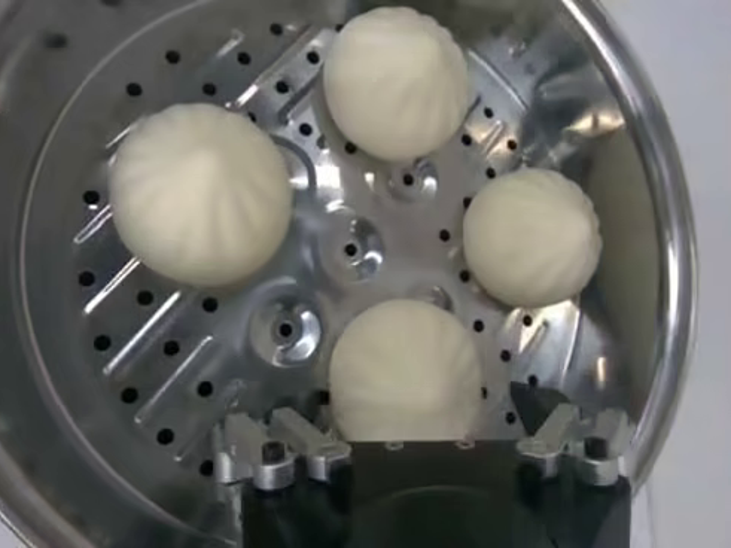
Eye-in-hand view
So how far away from us is pixel <502, 158> in this picture?
27.3 cm
What's the range from the camera to pixel <326, 483>?
14.8 cm
Is the gap between the camera and pixel <563, 259> smaller than 30 cm? (Y/N)
Y
Is pixel <670, 136> less than 50 cm from the camera? (Y/N)
Y
In this picture, how far from the camera is pixel <600, 219>?
25.2 cm
Pixel <139, 393> — depth?
21.4 cm
